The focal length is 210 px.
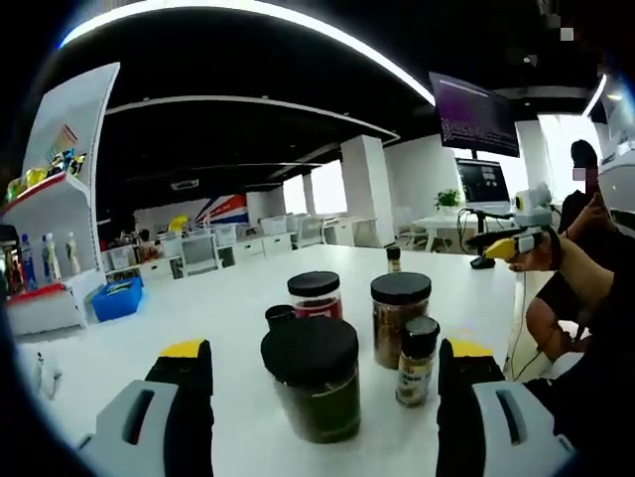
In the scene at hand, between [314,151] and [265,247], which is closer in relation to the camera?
[265,247]

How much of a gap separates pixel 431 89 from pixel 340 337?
3.368m

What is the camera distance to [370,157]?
166.98 inches

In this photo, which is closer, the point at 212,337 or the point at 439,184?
the point at 212,337

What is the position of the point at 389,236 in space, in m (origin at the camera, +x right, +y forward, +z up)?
(1.439, 4.549, 0.133)

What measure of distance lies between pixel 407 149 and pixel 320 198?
281.0 cm

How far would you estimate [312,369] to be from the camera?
12.9 cm

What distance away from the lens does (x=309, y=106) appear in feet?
9.310

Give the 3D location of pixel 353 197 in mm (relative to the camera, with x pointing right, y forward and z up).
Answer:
(646, 4651, 1010)

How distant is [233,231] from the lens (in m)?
2.328

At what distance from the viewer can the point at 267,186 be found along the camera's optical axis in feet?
22.136

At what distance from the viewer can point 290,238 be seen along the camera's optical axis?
2.801 m

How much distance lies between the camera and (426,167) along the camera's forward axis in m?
4.418

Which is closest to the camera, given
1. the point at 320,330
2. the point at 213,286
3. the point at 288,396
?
the point at 288,396

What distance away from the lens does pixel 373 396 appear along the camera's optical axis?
0.679ft

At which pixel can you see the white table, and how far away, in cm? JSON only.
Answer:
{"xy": [198, 308], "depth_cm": 52.7}

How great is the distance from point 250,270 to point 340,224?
8.141 feet

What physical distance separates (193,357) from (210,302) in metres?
0.597
